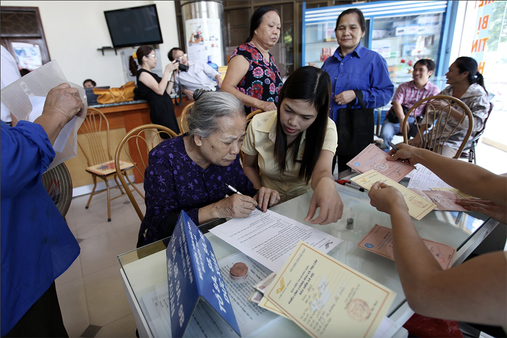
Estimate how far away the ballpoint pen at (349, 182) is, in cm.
125.5
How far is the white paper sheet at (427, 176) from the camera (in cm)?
123.0
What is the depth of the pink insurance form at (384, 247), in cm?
74.1
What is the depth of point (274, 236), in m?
0.812
